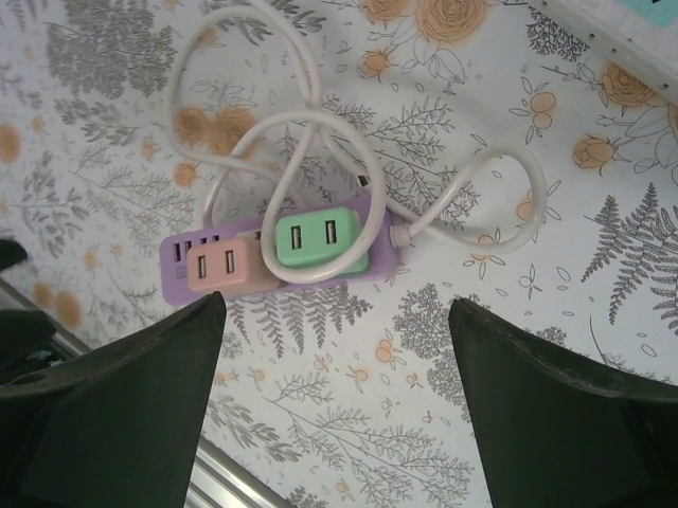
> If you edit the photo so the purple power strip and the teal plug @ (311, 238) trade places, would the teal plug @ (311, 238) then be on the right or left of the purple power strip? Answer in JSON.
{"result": "left"}
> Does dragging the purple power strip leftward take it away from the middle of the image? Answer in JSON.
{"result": "yes"}
